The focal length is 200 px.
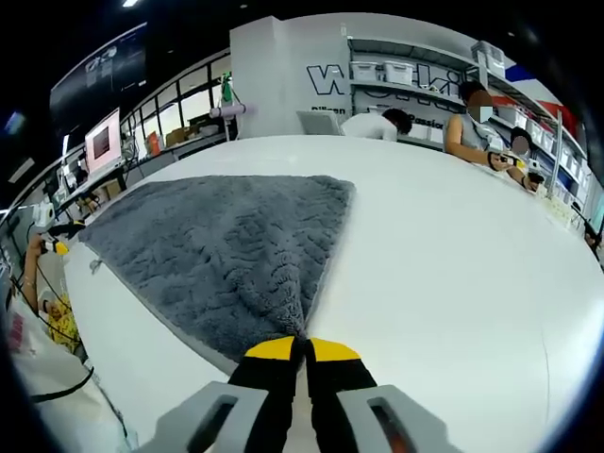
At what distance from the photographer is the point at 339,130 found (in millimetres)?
1140

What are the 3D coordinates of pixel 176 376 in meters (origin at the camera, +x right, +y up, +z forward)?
(-0.093, -0.098, 0.099)

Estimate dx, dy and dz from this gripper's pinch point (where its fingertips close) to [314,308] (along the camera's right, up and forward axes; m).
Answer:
(-0.002, 0.004, 0.022)

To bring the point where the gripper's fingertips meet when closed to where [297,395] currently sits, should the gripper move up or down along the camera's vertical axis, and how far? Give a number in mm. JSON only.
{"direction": "down", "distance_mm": 37}

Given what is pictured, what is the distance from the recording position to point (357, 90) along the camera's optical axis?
6.266ft

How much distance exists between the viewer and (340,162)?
478mm

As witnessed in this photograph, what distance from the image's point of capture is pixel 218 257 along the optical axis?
0.612 ft

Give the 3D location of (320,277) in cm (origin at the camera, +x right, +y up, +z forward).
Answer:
(1.5, -2.9, 16.6)

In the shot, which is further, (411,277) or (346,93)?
(346,93)

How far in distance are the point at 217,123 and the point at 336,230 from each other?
9.582 feet

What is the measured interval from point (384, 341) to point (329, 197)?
0.698 feet

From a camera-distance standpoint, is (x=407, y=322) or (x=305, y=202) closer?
(x=407, y=322)

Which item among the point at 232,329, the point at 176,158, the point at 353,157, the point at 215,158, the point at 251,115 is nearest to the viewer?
the point at 232,329

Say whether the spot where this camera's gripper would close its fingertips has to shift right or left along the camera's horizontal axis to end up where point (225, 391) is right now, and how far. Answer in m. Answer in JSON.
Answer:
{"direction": "left", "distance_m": 0.039}

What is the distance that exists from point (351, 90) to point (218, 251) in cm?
271.3

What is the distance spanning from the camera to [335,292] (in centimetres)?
16.1

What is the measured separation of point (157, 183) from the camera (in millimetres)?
475

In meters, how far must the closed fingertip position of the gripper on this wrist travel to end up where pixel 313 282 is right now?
0.041

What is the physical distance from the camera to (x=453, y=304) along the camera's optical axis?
0.438ft

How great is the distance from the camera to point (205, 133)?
2.250 meters

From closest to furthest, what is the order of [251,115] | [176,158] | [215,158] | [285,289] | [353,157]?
[285,289]
[353,157]
[215,158]
[176,158]
[251,115]

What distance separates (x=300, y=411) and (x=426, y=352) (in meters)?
0.094

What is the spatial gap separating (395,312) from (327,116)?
1.323m

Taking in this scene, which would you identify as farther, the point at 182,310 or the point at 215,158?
the point at 215,158

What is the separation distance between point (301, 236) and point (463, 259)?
0.193 meters

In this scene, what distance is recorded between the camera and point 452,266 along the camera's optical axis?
16.8cm

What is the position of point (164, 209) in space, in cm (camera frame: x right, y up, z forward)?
(-25.7, 6.2, 30.1)
